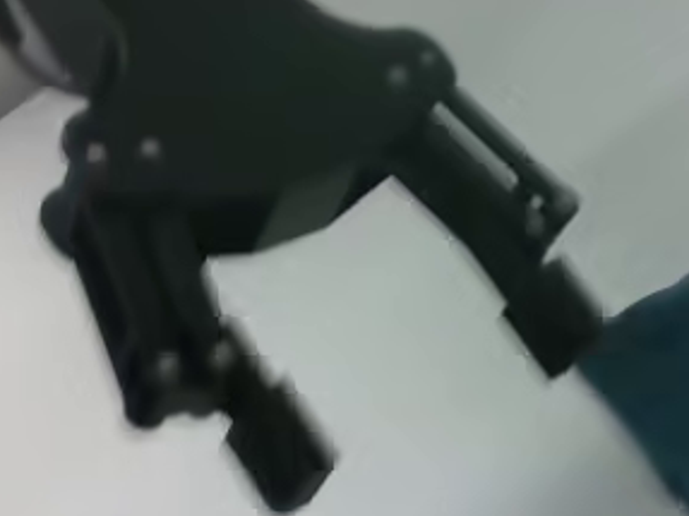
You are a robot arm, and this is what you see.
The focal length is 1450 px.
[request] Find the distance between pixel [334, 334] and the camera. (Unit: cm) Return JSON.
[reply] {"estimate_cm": 49.2}
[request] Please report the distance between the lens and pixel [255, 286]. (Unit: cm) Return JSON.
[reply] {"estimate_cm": 53.8}
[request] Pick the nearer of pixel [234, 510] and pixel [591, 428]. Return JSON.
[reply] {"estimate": "pixel [591, 428]"}
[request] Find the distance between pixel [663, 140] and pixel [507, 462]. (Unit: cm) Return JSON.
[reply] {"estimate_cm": 12.8}
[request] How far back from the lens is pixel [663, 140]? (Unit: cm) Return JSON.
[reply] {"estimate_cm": 46.9}
